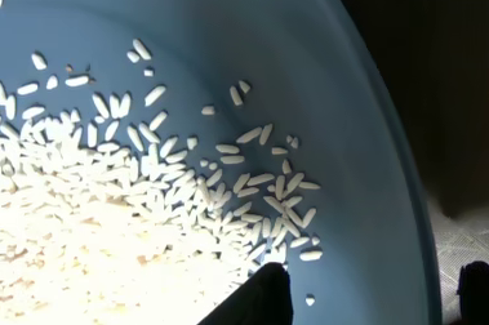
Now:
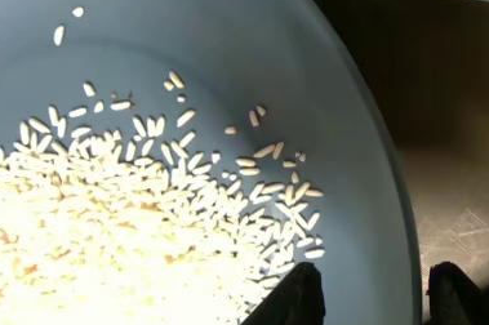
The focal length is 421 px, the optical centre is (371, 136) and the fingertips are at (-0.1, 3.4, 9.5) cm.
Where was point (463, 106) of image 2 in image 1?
[486, 78]
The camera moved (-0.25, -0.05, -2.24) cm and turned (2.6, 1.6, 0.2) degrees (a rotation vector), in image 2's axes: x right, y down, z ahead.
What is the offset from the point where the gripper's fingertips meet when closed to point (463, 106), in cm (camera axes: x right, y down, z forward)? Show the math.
Same point in image 1: (486, 78)
Lens distortion: small
Corrected for the turn = (486, 78) rotated by (-2.6, -1.6, -0.2) degrees = (473, 97)
Disparity in x = 473 - 463 = 10 px
Pixels from centre = 473 - 371 = 102 px
Depth = (focal length × move right - pixels from centre × move ahead) / disparity = (421 × (-0.25) - 102 × (-2.24)) / 10 = (-105.25 - (-228.48)) / 10 = 123.23 / 10 = 12.3 cm
Right of the camera = (x - centre x) × depth / focal length = (463 - 371) × 12.3 / 421 = 2.7 cm
Down from the camera = (y - centre y) × depth / focal length = (106 - 136) × 12.3 / 421 = -0.9 cm
Offset = (right, down, depth) - fingertips = (2.7, -0.9, 12.3) - (-0.1, 3.4, 9.5) = (2.8, -4.3, 2.8) cm
Between the fingers? no
